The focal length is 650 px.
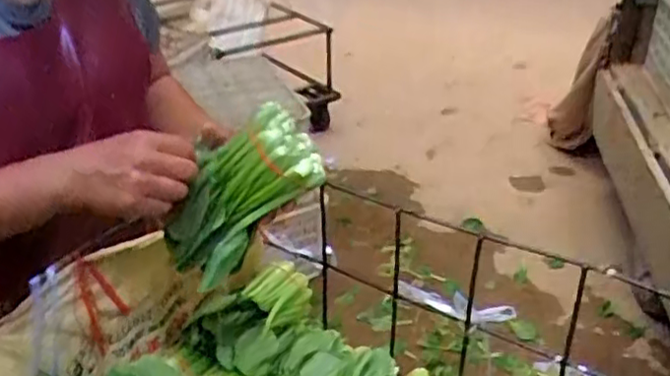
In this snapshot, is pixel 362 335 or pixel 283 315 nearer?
pixel 283 315

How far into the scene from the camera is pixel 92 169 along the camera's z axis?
2.068 ft

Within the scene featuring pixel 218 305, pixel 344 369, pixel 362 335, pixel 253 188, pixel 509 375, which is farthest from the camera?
pixel 362 335

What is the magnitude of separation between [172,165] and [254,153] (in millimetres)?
87

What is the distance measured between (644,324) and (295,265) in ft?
5.54

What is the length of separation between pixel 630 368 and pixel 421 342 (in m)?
0.67

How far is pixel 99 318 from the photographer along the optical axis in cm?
82.8

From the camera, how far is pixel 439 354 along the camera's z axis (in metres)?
2.10

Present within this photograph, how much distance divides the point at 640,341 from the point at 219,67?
1.87m

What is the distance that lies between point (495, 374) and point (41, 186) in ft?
5.35

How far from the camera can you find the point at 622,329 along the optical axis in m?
2.20

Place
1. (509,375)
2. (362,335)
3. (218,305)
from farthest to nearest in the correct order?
(362,335)
(509,375)
(218,305)

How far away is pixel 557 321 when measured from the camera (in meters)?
2.33

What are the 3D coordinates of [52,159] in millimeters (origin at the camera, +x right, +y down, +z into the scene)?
(-277, -28, 639)

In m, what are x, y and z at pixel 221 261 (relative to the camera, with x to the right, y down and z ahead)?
(-0.132, 0.085, 0.751)

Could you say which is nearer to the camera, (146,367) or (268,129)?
(268,129)

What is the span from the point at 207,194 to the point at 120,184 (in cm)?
10.0

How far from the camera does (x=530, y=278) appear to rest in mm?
2314

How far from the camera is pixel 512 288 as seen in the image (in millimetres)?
2379

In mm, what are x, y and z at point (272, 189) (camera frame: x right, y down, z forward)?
(-69, 2, 717)

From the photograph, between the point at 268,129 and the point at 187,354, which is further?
the point at 187,354

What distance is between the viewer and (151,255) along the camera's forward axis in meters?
0.84

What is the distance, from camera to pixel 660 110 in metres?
2.17
